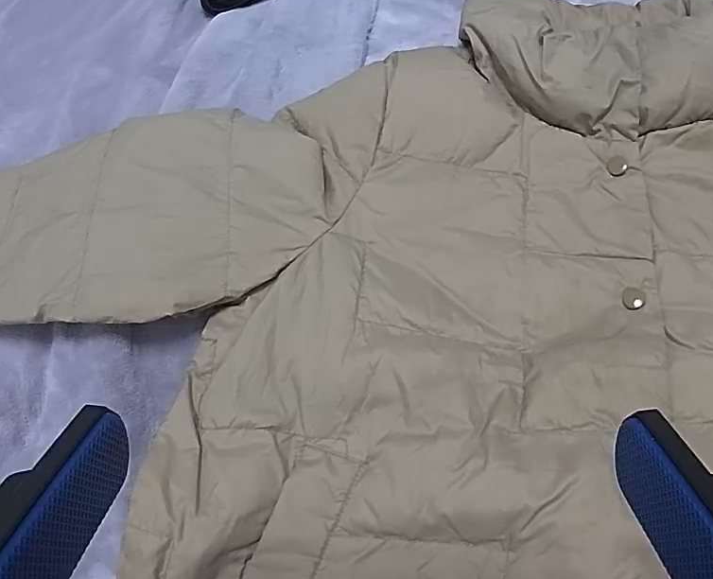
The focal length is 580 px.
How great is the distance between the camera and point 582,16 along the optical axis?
1.337 feet

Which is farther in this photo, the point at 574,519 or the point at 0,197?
the point at 0,197

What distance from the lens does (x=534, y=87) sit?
0.386 metres

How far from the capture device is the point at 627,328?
331mm

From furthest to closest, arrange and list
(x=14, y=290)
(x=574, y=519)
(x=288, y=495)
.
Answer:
(x=14, y=290) > (x=288, y=495) > (x=574, y=519)

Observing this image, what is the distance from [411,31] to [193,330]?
0.314 m

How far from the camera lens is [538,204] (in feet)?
1.242

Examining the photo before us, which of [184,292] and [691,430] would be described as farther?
[184,292]

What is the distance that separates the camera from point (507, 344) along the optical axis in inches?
13.40

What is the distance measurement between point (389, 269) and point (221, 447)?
148 millimetres

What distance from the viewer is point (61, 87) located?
1.597 feet

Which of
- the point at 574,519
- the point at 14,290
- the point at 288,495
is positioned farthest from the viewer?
the point at 14,290

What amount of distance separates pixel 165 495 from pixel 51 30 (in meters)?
0.501

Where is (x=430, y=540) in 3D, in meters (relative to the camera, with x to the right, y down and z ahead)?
(0.038, 0.133, 0.287)

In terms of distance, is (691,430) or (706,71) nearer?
(691,430)

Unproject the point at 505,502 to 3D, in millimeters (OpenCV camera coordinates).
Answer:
(75, 109, 278)

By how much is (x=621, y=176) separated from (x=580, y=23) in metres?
0.132

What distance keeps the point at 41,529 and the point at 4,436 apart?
13.85 inches

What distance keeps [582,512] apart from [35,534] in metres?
0.265

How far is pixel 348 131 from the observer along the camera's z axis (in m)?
0.405

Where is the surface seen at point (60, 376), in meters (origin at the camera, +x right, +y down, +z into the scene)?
(-0.204, 0.063, 0.367)

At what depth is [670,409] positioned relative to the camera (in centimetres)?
29.4

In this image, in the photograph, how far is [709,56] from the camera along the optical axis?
1.144ft
